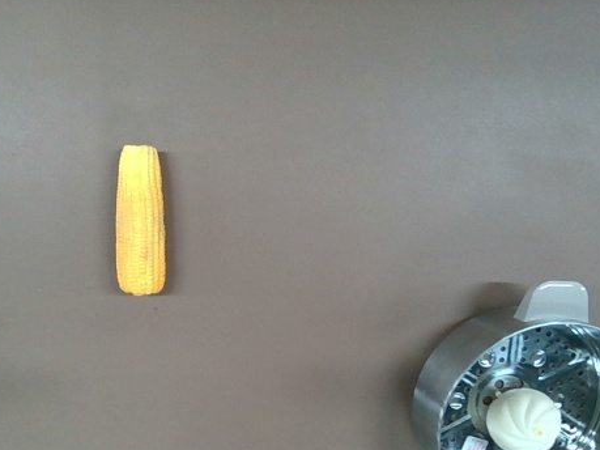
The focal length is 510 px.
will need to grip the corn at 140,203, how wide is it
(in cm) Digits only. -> 4.6
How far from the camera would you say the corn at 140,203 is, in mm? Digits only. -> 506
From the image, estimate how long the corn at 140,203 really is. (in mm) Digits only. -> 151
